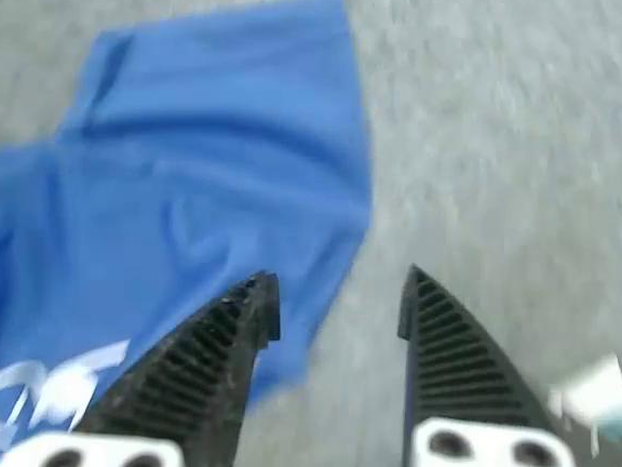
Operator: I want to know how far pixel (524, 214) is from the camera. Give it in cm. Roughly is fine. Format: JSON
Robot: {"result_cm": 23}
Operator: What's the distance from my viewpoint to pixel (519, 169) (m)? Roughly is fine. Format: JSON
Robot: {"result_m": 0.22}
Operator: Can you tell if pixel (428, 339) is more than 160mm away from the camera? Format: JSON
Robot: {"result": false}
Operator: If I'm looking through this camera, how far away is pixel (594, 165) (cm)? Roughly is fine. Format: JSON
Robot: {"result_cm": 23}
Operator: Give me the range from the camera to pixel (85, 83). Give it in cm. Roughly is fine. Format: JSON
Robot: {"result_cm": 19}
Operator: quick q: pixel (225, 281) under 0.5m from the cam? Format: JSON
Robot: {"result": true}
